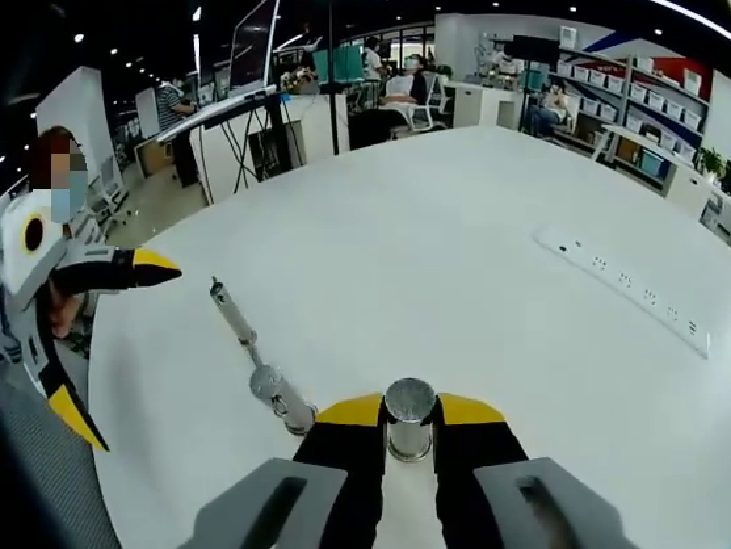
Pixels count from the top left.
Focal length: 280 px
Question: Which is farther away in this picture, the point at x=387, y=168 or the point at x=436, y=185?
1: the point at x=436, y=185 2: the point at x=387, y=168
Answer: 2

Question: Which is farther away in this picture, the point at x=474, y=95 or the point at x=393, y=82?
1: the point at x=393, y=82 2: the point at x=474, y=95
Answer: 2

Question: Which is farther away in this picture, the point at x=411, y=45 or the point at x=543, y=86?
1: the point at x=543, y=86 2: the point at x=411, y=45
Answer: 2

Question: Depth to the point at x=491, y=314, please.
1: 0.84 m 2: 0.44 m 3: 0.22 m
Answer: 3

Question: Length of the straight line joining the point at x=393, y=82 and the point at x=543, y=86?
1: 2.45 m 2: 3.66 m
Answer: 1

